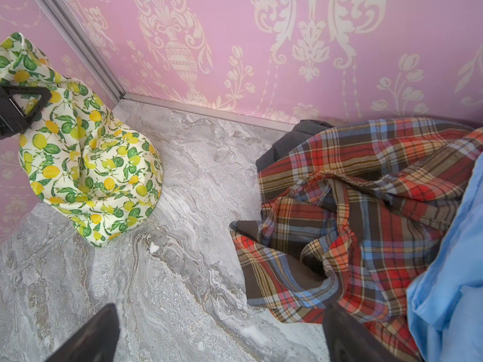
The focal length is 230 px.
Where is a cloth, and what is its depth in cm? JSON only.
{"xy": [92, 166], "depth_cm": 43.1}
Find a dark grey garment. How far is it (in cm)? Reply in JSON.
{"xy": [310, 127], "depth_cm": 35.1}
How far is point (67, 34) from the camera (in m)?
0.594
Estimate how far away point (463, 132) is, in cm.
26.9
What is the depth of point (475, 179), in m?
0.221
